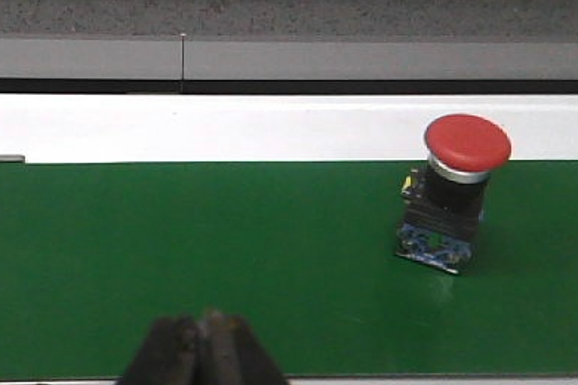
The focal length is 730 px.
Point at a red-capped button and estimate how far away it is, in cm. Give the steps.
Pixel: (469, 142)
Endpoints: (426, 143), (510, 143)
Apparent span = 510 − 426 = 84 px
True span ≈ 4.0 cm
Depth = focal length × true span ÷ apparent span = 730 × 4.0 ÷ 84 = 34.8 cm
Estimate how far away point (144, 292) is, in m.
0.348
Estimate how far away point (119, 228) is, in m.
0.378
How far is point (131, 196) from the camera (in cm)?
39.5
